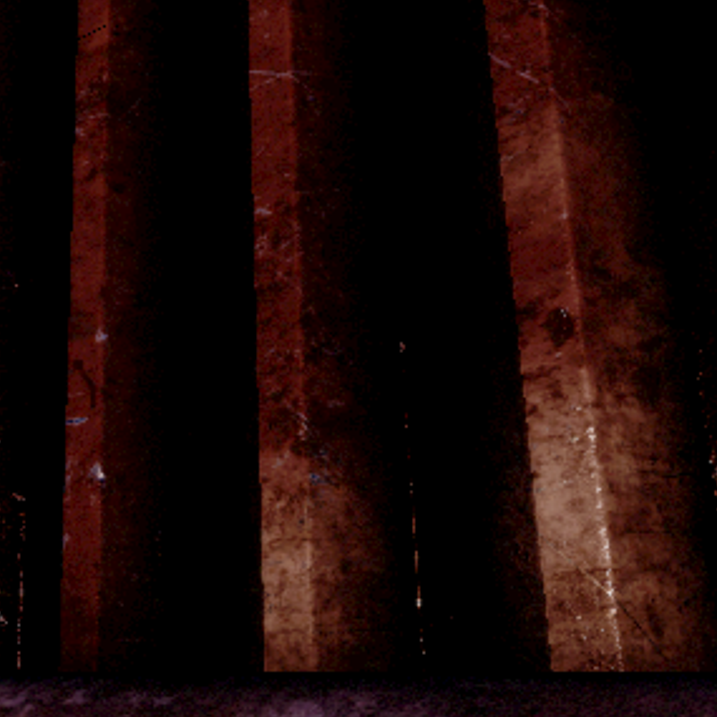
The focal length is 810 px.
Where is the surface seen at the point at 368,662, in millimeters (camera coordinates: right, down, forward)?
(19, 568, 1469)

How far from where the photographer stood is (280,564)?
59.6 inches

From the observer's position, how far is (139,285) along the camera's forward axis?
1.93 meters

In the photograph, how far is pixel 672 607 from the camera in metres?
1.36

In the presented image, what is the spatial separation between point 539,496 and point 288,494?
0.45m

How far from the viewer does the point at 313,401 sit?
5.32 ft

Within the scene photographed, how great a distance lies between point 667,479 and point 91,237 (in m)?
1.35

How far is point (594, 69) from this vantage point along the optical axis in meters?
1.72

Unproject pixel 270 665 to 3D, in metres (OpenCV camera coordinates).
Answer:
(-0.16, 0.58, 1.45)

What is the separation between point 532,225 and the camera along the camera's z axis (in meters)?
1.58

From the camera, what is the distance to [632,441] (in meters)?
1.45

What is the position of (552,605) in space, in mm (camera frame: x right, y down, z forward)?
(303, 404, 1347)

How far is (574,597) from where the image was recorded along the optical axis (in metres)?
1.34

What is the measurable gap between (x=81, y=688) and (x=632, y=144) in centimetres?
136

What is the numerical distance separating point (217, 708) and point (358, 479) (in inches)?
29.0

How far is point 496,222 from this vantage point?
5.33 feet
